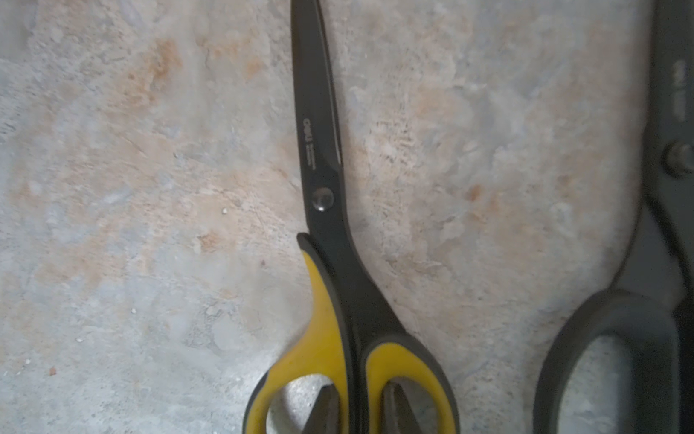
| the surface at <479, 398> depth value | 9 centimetres |
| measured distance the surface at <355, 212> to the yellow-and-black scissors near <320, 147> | 2 centimetres |
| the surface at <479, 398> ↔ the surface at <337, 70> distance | 11 centimetres |
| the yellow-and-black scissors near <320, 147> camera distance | 10 centimetres |
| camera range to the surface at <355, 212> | 10 centimetres |
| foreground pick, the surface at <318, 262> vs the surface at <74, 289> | the surface at <318, 262> |
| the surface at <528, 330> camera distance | 9 centimetres |
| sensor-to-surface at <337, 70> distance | 10 centimetres |
